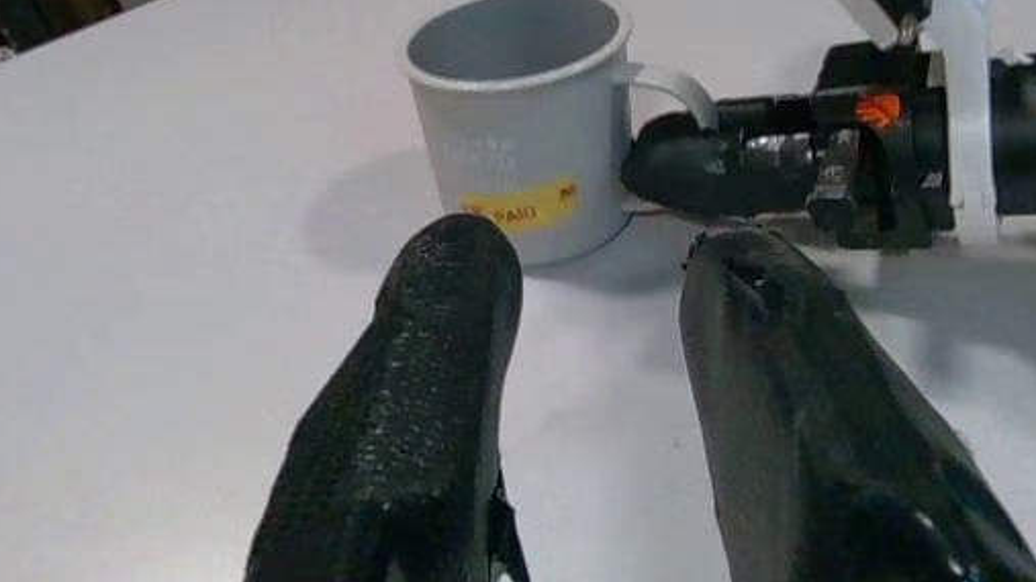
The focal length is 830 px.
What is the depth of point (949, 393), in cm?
25.4
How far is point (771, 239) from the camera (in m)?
0.086
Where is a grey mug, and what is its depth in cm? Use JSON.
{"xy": [518, 121], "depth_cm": 28.1}
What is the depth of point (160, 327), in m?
0.329
